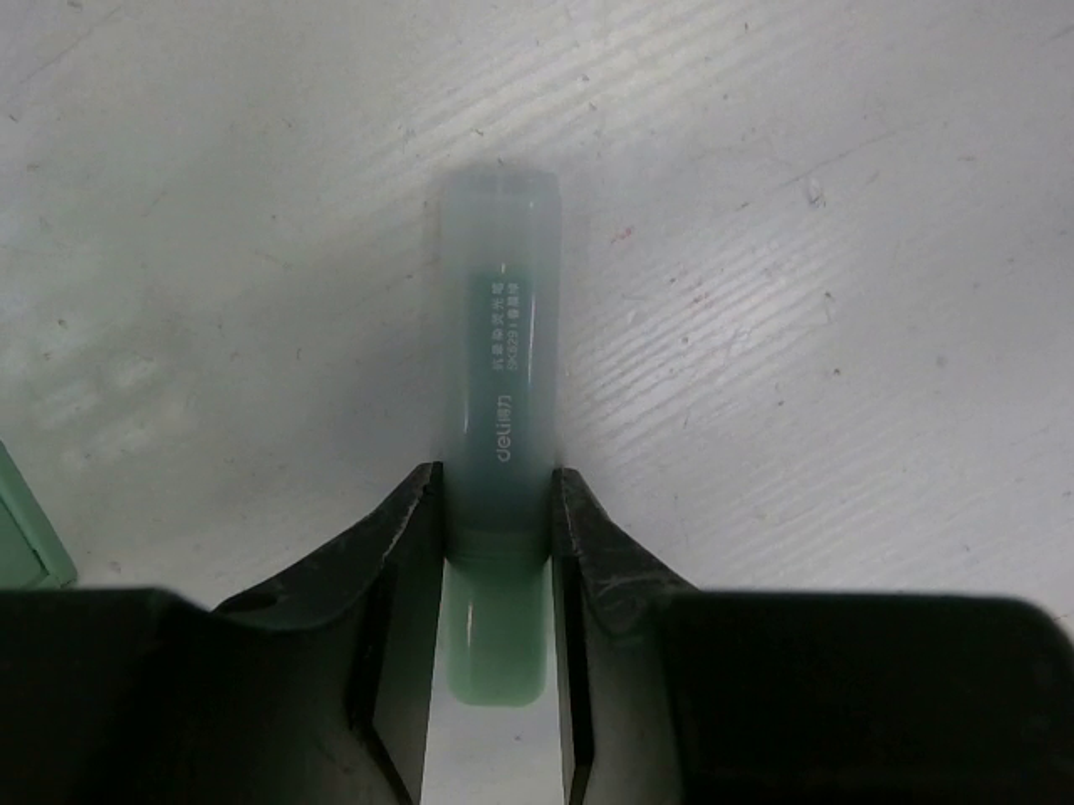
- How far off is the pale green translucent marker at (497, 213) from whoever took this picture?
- 0.128 metres or so.
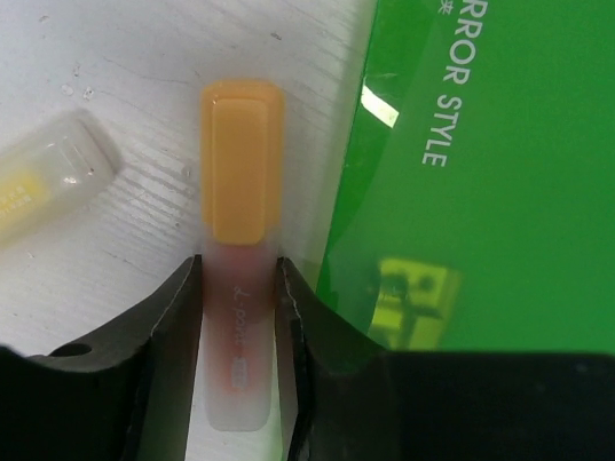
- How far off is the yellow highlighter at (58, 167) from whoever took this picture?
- 0.128 metres or so.
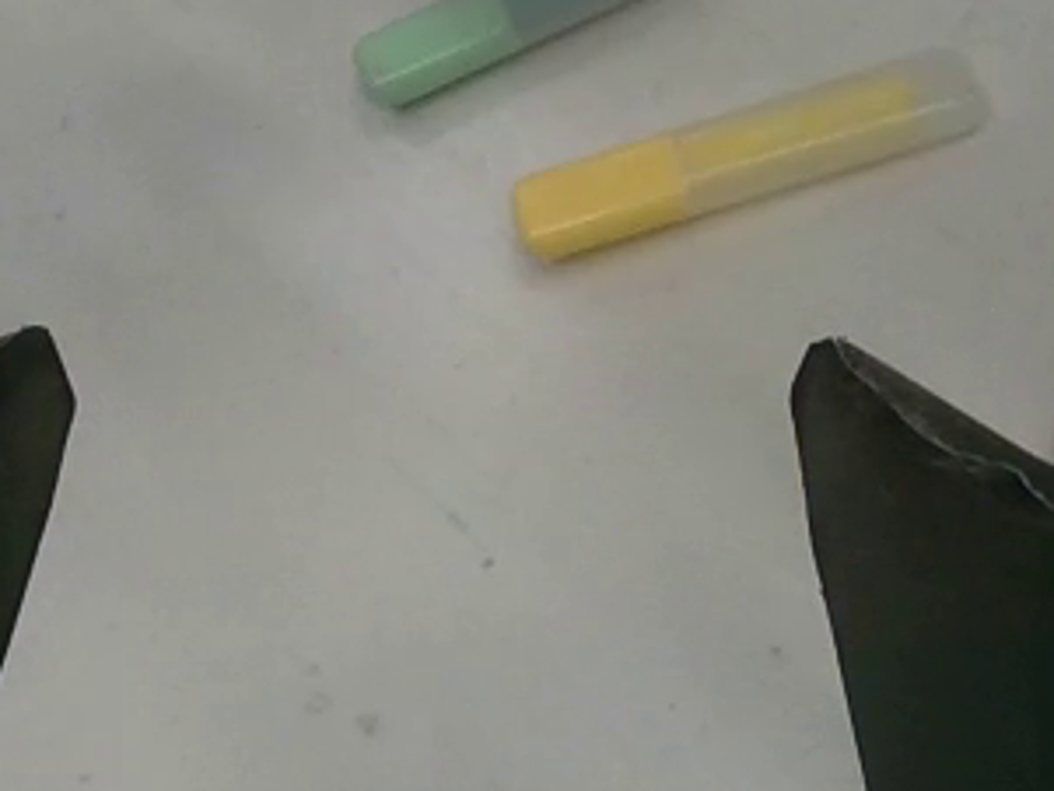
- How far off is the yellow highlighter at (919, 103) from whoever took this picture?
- 0.334 metres or so.
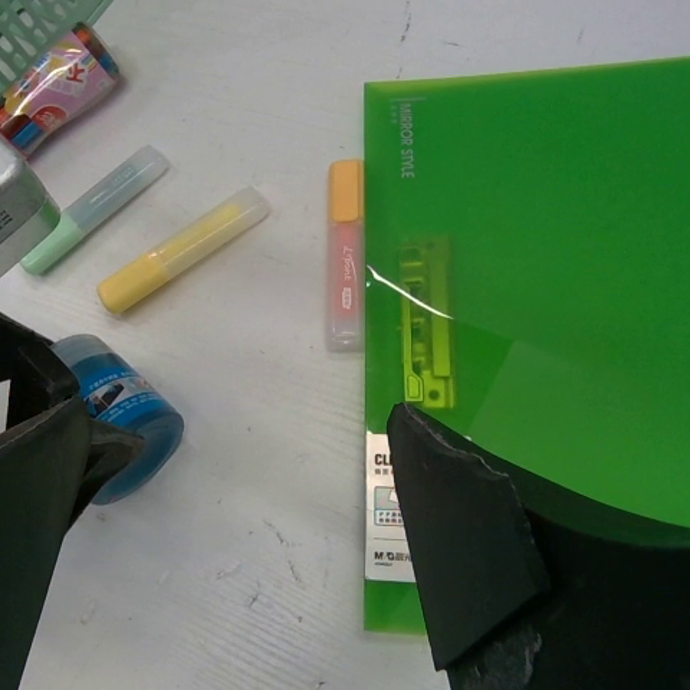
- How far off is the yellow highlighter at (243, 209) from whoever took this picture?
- 0.348 metres or so.
